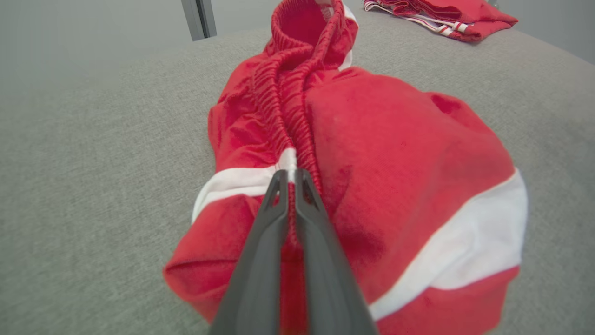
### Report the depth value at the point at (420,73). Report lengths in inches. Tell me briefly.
Depth: 8.9 inches.

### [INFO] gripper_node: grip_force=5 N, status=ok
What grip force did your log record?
The log recorded a grip force of 5 N.

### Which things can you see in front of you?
Red-and-white garment, another red cloth item, grey surface, gripper fingers

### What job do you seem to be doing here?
Handling or folding clothes

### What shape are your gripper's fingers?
Long and tapered, narrowing towards the tips

